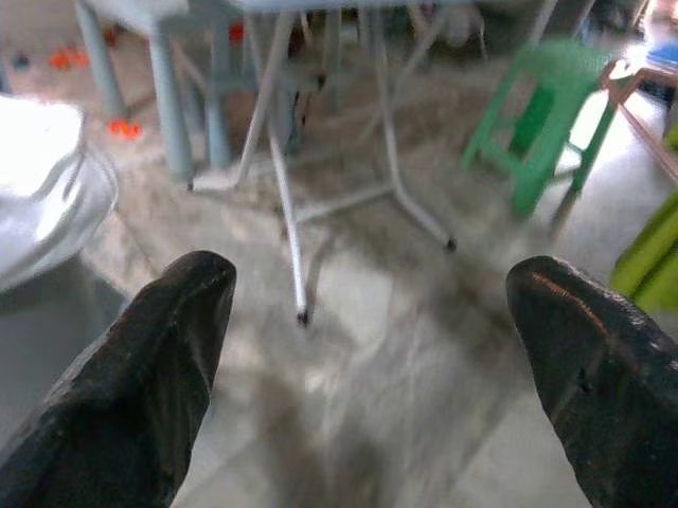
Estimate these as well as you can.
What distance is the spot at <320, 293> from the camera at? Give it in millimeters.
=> 1031
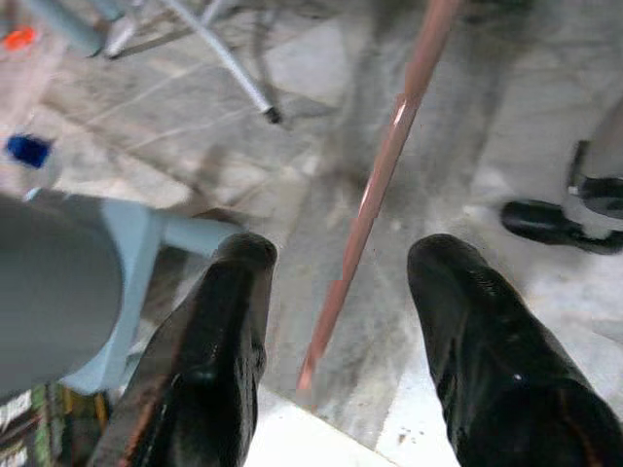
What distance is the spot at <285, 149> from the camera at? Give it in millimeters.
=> 854
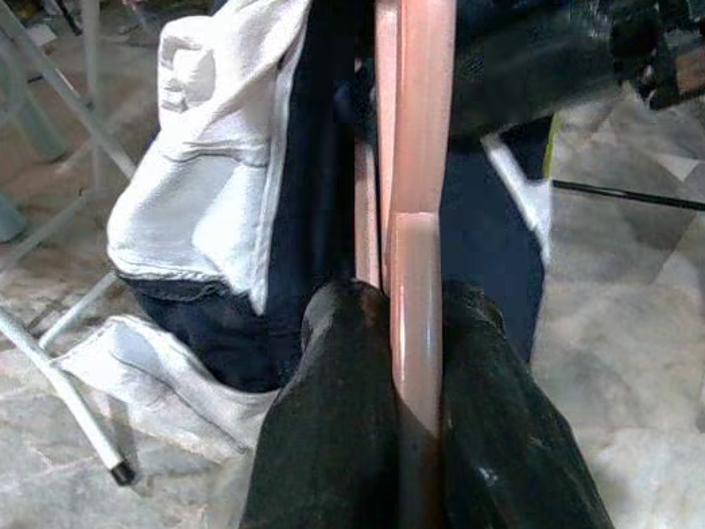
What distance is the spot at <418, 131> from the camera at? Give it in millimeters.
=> 71
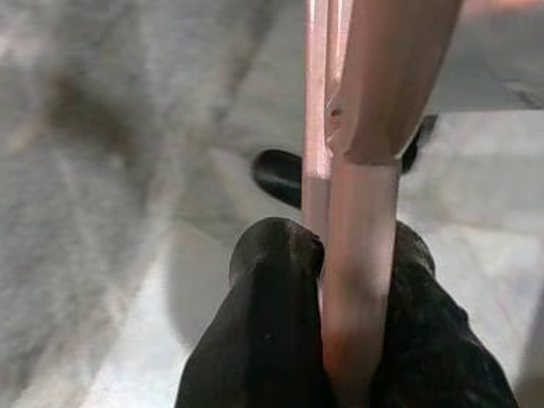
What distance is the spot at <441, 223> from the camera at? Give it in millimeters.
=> 799
